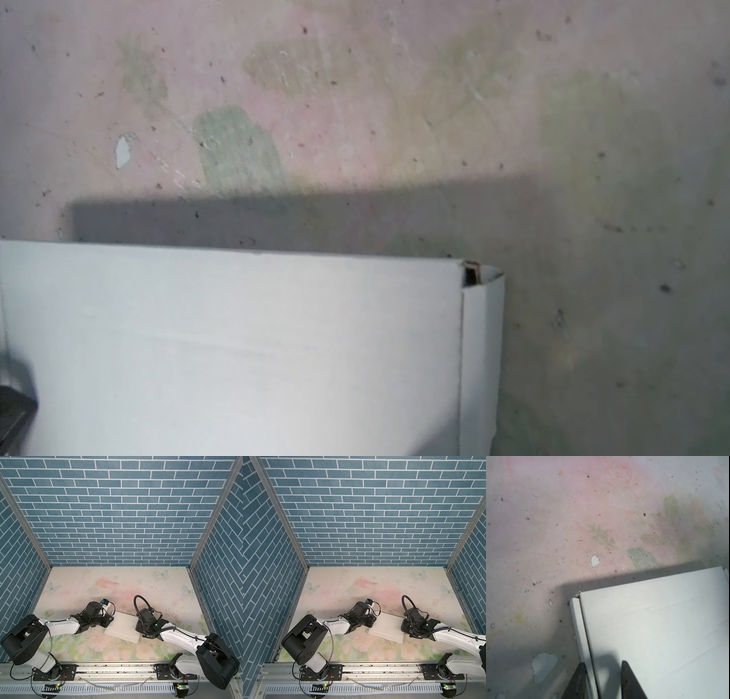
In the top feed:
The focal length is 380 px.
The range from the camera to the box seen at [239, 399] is 114 millimetres.
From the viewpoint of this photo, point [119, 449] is 143 millimetres away.
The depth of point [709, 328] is 74 millimetres.
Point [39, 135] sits 220 millimetres from the camera.
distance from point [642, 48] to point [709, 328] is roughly 65 millimetres
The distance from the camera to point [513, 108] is 101 millimetres.
